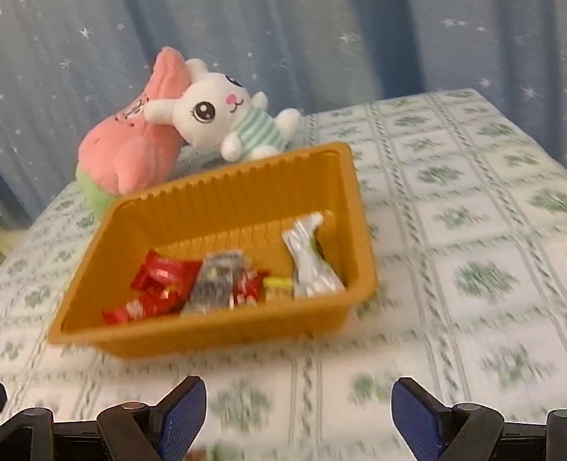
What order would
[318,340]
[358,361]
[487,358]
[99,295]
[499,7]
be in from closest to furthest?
[487,358] → [358,361] → [318,340] → [99,295] → [499,7]

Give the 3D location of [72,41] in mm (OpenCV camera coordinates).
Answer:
(-479, -441, 866)

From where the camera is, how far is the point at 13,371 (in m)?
0.405

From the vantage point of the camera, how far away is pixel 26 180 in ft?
4.070

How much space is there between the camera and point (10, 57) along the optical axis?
0.951 m

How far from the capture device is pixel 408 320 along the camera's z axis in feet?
1.077

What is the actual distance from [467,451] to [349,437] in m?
0.214

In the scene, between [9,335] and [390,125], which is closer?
[9,335]

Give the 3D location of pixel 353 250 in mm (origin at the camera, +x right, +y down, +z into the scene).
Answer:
(51, 15, 323)

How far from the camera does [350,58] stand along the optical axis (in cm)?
68.5

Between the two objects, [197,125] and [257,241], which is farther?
[197,125]

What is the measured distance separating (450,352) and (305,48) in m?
0.599

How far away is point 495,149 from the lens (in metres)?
0.493

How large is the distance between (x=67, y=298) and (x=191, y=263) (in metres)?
0.125

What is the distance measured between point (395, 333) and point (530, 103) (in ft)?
2.129

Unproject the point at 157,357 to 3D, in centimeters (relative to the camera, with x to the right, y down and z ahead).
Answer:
(-11.2, 11.0, 37.0)

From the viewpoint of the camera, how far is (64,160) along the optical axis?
111.7cm

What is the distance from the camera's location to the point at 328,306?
28.4 centimetres

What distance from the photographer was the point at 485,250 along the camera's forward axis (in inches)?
14.29

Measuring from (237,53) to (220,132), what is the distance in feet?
1.100

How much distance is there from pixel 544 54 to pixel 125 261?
2.496 feet

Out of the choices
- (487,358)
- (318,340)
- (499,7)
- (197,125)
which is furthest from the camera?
(499,7)

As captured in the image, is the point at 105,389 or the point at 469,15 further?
the point at 469,15
